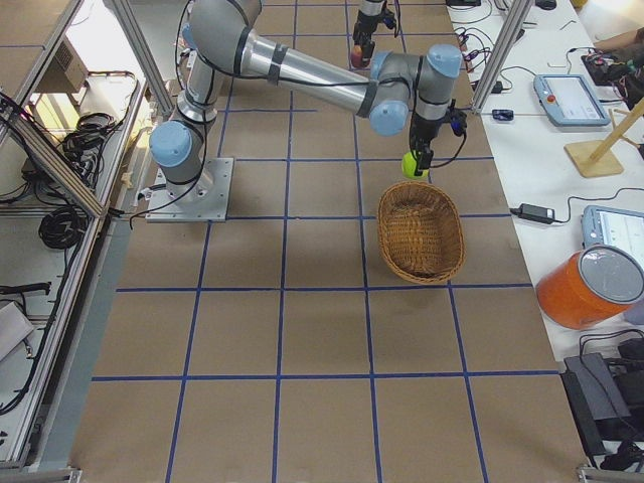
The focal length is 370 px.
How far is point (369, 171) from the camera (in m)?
1.274
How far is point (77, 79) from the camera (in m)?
2.274
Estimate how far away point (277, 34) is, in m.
1.667
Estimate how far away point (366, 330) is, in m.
1.004
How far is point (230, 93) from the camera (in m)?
1.477
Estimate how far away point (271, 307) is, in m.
1.038
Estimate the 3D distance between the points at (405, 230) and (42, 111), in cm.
253.5
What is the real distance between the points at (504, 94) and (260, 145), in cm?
106.2
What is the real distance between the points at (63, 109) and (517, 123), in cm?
262.9
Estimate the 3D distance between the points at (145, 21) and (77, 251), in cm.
219.1
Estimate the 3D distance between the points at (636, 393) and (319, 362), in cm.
76.7
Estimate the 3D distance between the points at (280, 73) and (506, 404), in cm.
92.9
